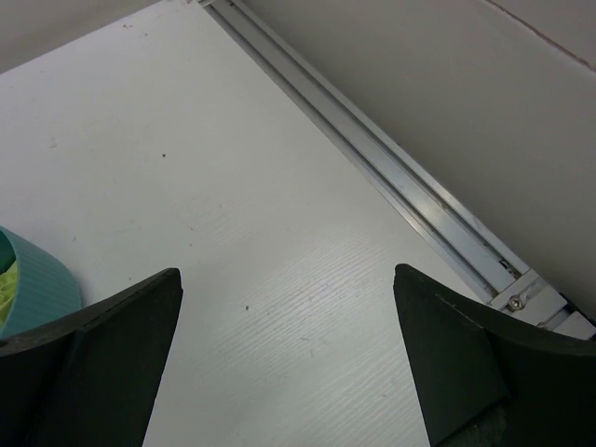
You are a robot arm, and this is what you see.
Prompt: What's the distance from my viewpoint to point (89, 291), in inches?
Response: Roughly 13.7 in from the viewpoint.

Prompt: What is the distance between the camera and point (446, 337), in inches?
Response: I'd estimate 3.7 in.

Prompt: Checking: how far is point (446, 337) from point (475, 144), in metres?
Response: Around 0.297 m, point to point.

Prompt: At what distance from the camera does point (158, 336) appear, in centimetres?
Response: Depth: 12.4 cm.

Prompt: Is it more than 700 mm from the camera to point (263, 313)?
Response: No.

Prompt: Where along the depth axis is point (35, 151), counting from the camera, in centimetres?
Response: Somewhere near 43.7 cm.

